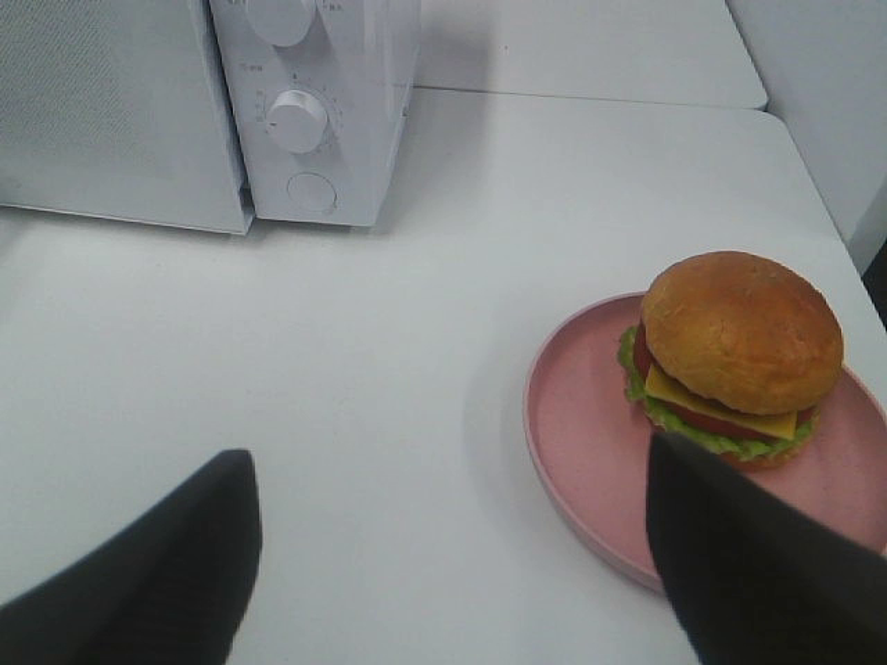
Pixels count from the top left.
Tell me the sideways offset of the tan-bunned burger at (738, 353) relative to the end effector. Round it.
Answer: Right 15 centimetres.
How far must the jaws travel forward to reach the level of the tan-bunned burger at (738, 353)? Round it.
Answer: 23 centimetres.
